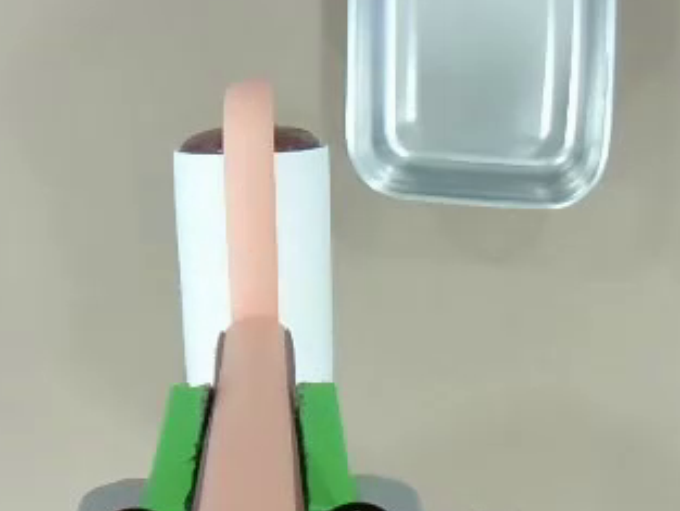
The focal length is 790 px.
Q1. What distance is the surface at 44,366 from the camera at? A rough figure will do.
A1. 528mm

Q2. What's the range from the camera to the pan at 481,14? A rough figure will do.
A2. 411mm

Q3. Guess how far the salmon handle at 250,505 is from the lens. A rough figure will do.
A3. 120mm

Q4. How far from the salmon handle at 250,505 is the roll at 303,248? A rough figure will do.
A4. 105mm

